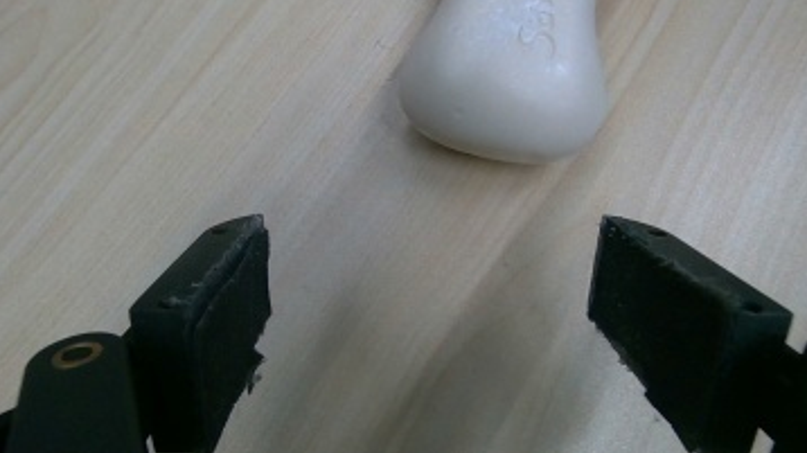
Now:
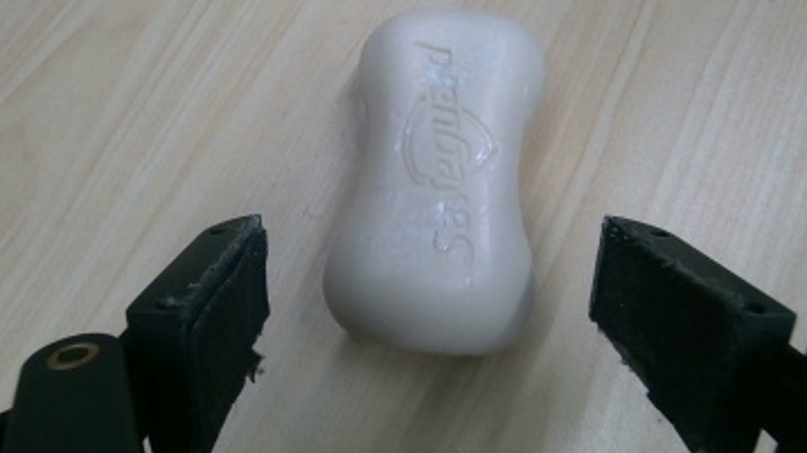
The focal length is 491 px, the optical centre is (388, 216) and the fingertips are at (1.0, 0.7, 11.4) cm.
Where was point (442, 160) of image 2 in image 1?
out of view
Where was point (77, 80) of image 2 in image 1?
out of view
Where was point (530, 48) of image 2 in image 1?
out of view
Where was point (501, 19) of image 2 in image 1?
out of view
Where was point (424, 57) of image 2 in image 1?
out of view
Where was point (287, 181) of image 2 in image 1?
[360, 15]
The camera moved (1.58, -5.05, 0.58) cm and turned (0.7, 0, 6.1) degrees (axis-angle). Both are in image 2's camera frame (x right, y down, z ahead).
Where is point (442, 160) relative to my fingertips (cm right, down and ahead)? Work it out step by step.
Match in image 1: out of view, so can't triangulate
Estimated depth ≈ 11.6 cm
Right of the camera = (x - centre x) × depth / focal length = (442 - 388) × 11.6 / 491 = 1.3 cm
Down from the camera = (y - centre y) × depth / focal length = (160 - 216) × 11.6 / 491 = -1.3 cm
Offset = (right, down, depth) - fingertips = (1.3, -1.3, 11.6) - (1.0, 0.7, 11.4) = (0.3, -2.0, 0.2) cm
Between the fingers? no
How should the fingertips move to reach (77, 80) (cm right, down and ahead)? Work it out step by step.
Match in image 1: out of view, so can't triangulate
Estimated depth ≈ 16.7 cm
Right of the camera = (x - centre x) × depth / focal length = (77 - 388) × 16.7 / 491 = -10.6 cm
Down from the camera = (y - centre y) × depth / focal length = (80 - 216) × 16.7 / 491 = -4.6 cm
Offset = (right, down, depth) - fingertips = (-10.6, -4.6, 16.7) - (1.0, 0.7, 11.4) = (-11.6, -5.3, 5.3) cm
Between the fingers? no
